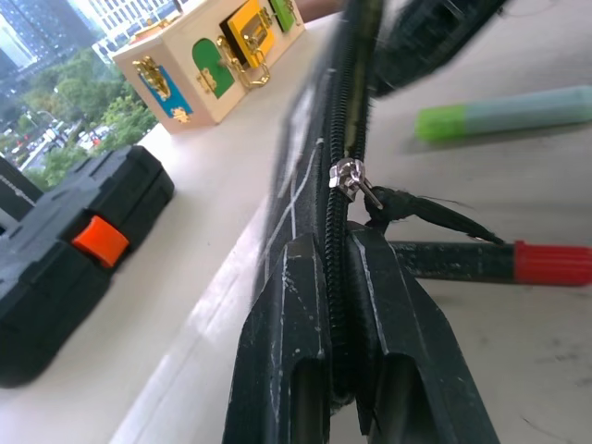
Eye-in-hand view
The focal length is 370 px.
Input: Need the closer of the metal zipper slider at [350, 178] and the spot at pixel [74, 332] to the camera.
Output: The metal zipper slider at [350, 178].
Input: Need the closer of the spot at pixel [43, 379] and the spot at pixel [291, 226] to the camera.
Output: The spot at pixel [291, 226].
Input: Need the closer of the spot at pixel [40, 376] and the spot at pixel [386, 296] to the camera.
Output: The spot at pixel [386, 296].
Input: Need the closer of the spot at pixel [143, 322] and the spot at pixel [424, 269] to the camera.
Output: The spot at pixel [424, 269].
